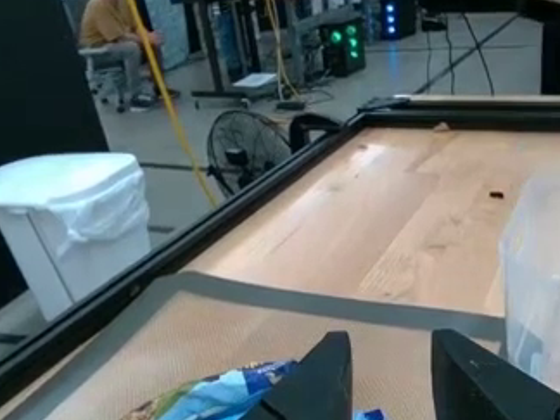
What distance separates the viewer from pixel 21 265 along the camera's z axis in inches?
69.10

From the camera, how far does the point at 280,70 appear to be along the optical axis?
4421mm

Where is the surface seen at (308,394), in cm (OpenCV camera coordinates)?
(0.4, 2.5, 7.3)

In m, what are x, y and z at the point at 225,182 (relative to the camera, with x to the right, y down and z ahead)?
(-0.225, -0.115, 2.440)

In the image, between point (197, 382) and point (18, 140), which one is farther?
point (18, 140)

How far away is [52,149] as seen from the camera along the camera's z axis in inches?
90.88

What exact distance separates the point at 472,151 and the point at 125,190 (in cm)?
124.5

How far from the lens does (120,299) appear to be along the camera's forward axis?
1.486 feet

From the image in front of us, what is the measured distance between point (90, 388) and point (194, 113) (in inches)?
164.92

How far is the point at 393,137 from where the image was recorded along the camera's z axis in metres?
0.74

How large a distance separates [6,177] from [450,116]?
1483mm

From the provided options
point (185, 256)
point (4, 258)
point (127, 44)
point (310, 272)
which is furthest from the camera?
point (127, 44)

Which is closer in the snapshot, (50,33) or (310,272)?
(310,272)

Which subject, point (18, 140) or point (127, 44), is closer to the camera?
point (18, 140)

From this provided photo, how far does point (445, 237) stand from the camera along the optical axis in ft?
1.56

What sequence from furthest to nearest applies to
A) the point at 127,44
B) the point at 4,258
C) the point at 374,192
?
1. the point at 127,44
2. the point at 4,258
3. the point at 374,192

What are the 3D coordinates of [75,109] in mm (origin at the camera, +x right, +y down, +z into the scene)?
(-823, -402, 2391)

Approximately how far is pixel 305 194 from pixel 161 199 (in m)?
2.43

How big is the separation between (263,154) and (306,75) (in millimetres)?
2472

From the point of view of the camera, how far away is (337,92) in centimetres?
420.9

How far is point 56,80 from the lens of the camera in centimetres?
231.5

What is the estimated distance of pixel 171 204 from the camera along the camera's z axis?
9.485 feet

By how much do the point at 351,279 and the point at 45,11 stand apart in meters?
2.20
